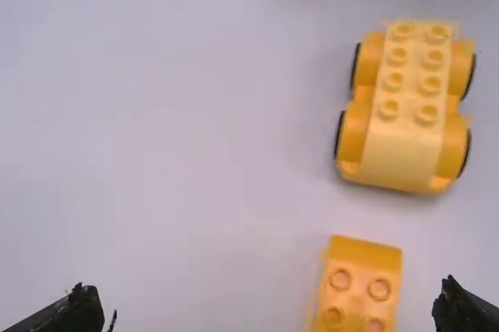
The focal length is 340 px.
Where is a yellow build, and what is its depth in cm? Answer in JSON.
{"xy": [402, 139], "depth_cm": 15.0}
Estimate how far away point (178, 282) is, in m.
0.18
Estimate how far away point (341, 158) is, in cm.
17.0
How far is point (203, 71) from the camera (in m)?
0.24
